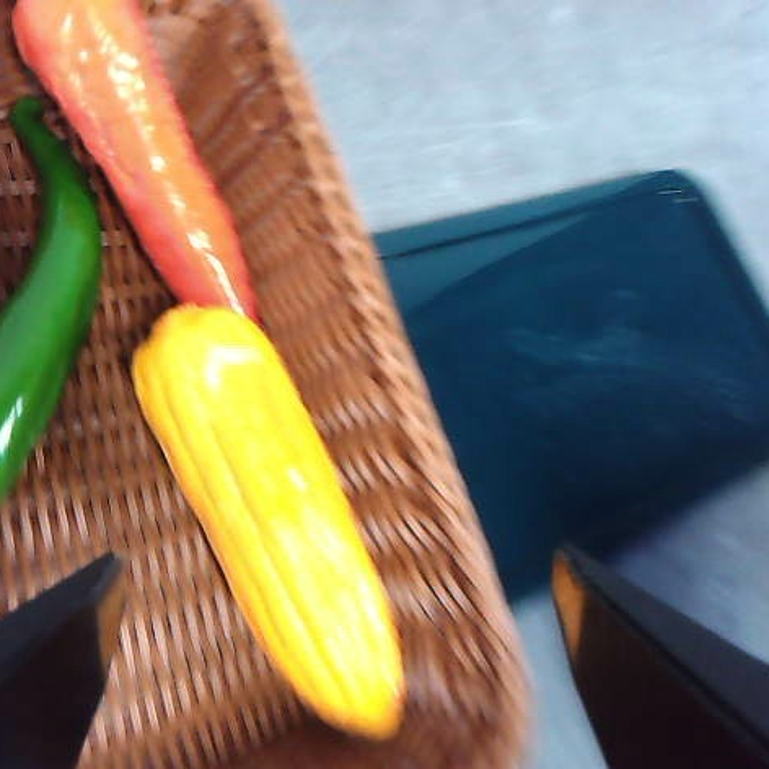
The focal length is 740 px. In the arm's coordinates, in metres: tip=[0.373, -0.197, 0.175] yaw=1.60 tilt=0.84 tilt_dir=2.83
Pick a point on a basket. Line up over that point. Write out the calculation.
Basket: at (196, 707)
Going straight down, the gripper lands at: (199, 646)
Gap right in the image ≈ 0.000 m
Gap up in the image ≈ -0.018 m
Image right, in the arm's axes = (cos(yaw), sin(yaw)) = (cos(1.60), sin(1.60)) = (-0.029, 1.000)
Image up, in the arm's axes = (-sin(yaw), cos(yaw)) = (-1.000, -0.029)
Move = gap right · image right + gap up · image up = 0.000 · (-0.029, 1.000) + (-0.018) · (-1.000, -0.029) = (0.018, 0.001) m
Target = tip + move = (0.373, -0.197) + (0.018, 0.001) = (0.391, -0.196) m
Distance to move = √(0.018² + 0.001²) = 0.018 m
Lined up before the move (within 0.02 m)? 0.018 < 0.02, so yes
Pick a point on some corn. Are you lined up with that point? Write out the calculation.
Corn: at (222, 406)
Going straight down, the gripper lands at: (199, 646)
Gap right in the image ≈ -0.007 m (measured parallel to the ground, though from here the point appears right of the landing spot)
Gap up in the image ≈ 0.062 m
Image right, in the arm's axes = (cos(yaw), sin(yaw)) = (cos(1.60), sin(1.60)) = (-0.029, 1.000)
Image up, in the arm's axes = (-sin(yaw), cos(yaw)) = (-1.000, -0.029)
Move = gap right · image right + gap up · image up = -0.007 · (-0.029, 1.000) + 0.062 · (-1.000, -0.029) = (-0.062, -0.009) m
Target = tip + move = (0.373, -0.197) + (-0.062, -0.009) = (0.311, -0.206) m
Distance to move = √((-0.062)² + (-0.009)²) = 0.063 m
Lined up (within 0.02 m)? 0.063 ≥ 0.02, so no
